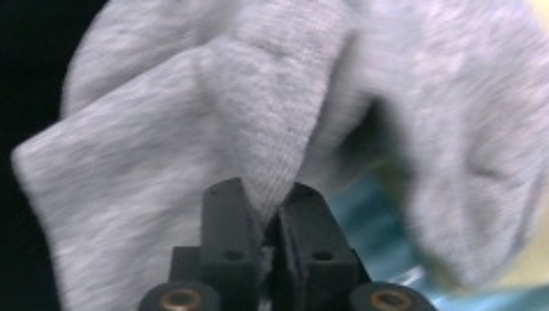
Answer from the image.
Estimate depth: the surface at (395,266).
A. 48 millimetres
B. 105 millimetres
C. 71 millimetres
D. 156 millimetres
D.
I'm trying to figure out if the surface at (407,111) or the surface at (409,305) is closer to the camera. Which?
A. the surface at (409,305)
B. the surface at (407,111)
A.
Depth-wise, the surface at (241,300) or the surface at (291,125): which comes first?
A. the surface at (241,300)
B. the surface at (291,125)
A.
